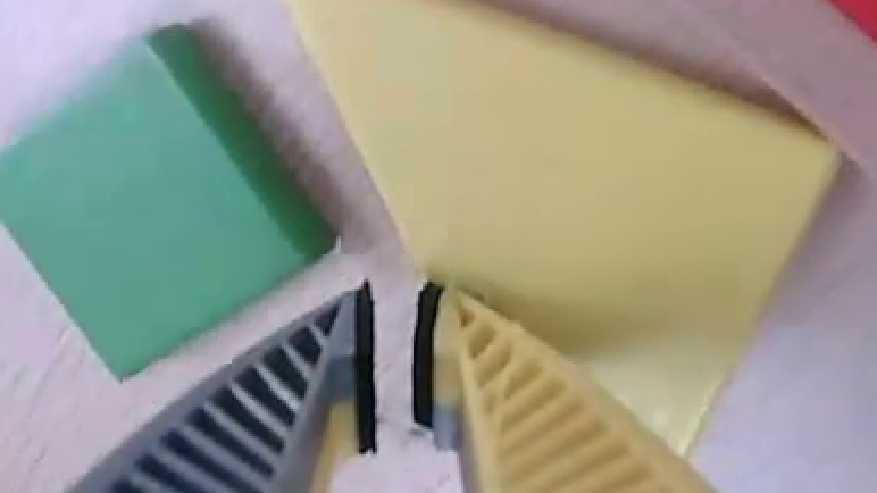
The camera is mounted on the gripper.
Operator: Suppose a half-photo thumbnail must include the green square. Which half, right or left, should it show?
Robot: left
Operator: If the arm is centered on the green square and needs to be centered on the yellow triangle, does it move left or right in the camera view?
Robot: right
